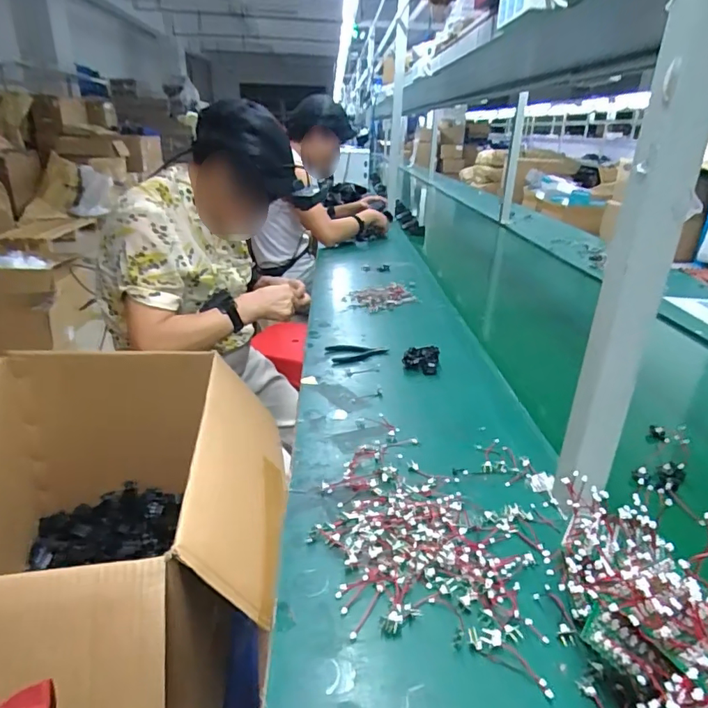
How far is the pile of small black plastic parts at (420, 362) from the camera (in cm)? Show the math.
Edges: (402, 360), (439, 360)
Real span across the line of sight ≈ 6.6 cm
Span in the image = 439 - 402 = 37 px
Focal length ≈ 500 px
Distance = focal length × real span / span in the image = 500 × 6.6 / 37 = 89.2 cm
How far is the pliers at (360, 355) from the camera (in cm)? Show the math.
Edges: (330, 357), (388, 349)
Real span across the line of sight ≈ 11.0 cm
Span in the image = √((388 - 330)² + (357 - 349)²) = 59 px
Distance = focal length × real span / span in the image = 500 × 11.0 / 59 = 93.2 cm
